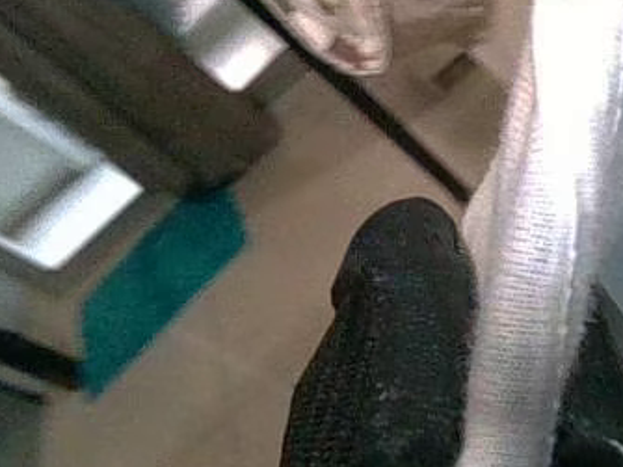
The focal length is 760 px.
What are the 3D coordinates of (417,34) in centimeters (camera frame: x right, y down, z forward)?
(9.3, -17.5, 64.5)

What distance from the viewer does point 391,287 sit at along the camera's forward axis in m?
0.067

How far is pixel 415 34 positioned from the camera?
2.119 ft

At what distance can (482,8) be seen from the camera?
1.936 feet

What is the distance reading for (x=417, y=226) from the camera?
7.5 cm

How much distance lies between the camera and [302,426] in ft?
0.215

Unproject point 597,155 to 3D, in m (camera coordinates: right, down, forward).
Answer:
(0.023, -0.006, 0.058)

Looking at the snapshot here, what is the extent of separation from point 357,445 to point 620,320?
1.13 inches

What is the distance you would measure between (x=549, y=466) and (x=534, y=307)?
0.039ft

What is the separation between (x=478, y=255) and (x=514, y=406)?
0.048ft

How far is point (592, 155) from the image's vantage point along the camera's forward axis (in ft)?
0.189

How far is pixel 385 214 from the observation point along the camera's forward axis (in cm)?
8.2

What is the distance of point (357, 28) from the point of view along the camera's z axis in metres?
0.639

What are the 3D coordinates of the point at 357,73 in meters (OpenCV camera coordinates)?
(0.040, -0.137, 0.638)

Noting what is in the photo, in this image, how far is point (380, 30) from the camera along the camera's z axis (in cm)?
63.2
